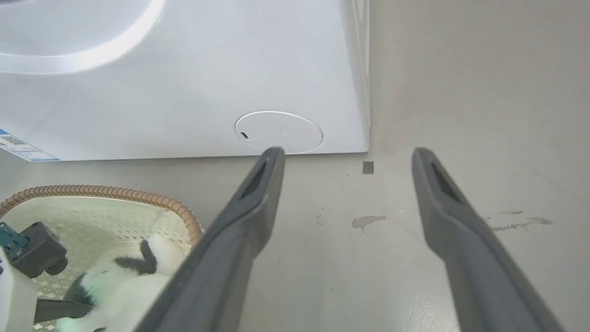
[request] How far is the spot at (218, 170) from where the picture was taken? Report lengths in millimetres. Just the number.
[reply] 532
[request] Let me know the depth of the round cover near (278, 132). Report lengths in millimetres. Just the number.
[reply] 414
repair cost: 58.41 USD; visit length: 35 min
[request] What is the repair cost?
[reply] 58.41 USD
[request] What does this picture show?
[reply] Two grey gripper fingers reach over a plain grey floor, with a white appliance behind them and a brown-rimmed basket holding a black and white item at the lower left.
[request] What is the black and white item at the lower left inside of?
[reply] It is inside a basket with a brown rim.
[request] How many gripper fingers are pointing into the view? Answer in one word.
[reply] Two
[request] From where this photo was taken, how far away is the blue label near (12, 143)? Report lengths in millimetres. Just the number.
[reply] 552
